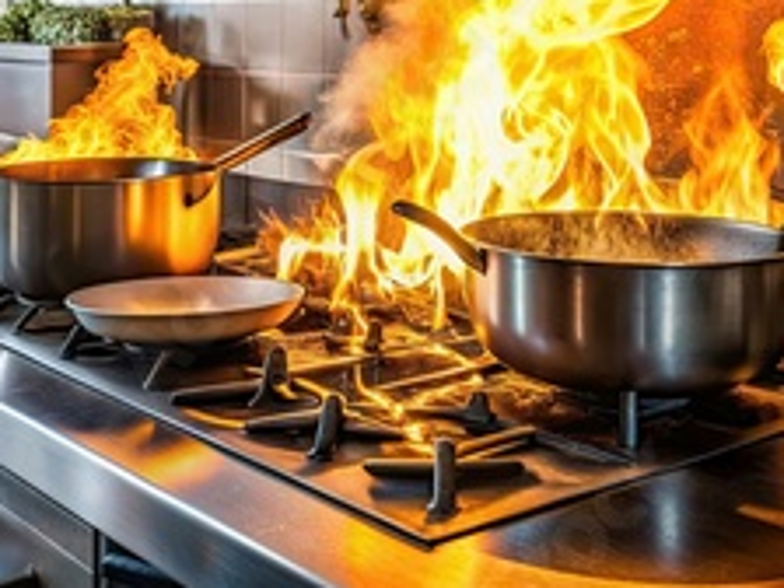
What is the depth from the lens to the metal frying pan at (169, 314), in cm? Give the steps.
Opposite edges: (64, 305), (304, 296)
Actual span across the view: about 24.4 cm
Span in the image = sqrt((304 - 64)^2 + (305 - 296)^2) = 240 px
Focal length: about 1280 px
Distance = focal length * actual span / span in the image = 1280 * 24.4 / 240 = 130.1 cm
